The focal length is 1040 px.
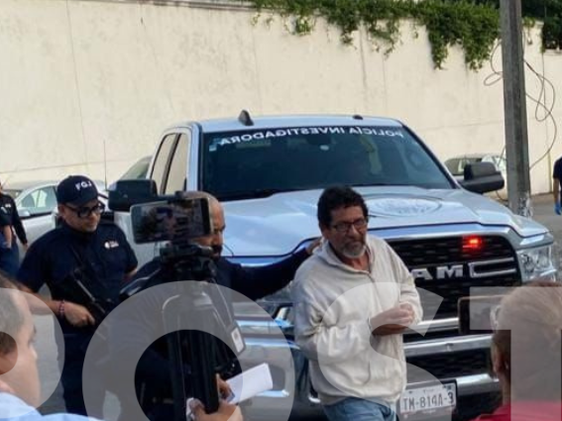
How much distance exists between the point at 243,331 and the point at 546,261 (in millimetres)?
1917

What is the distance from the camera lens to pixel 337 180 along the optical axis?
268 inches

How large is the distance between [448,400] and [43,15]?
17.8 m

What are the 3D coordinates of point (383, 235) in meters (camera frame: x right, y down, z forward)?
(0.54, 0.13, 5.46)

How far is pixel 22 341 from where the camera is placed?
2040 millimetres

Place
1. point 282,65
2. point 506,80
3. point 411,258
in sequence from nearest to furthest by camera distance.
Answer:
point 411,258, point 506,80, point 282,65

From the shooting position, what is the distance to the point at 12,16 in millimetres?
20837

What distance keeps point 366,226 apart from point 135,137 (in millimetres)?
18816

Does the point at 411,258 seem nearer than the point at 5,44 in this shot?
Yes

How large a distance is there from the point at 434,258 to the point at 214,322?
2544mm

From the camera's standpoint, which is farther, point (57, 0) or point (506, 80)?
point (57, 0)

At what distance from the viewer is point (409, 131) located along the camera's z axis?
7528 mm

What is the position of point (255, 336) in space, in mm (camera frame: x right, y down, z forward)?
(-129, 640, 5262)

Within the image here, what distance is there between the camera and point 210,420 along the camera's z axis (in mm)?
2693

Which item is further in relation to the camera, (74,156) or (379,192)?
(74,156)

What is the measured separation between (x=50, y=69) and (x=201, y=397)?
19170mm

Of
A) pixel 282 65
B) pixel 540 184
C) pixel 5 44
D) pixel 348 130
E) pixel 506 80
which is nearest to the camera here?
pixel 348 130

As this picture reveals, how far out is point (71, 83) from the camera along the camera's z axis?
21.7 meters

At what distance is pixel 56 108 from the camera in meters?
21.4

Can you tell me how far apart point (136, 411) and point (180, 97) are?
19583mm

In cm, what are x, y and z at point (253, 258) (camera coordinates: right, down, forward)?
(-14, 25, 551)

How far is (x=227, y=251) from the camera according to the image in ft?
18.5

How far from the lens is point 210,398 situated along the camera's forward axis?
9.71 feet
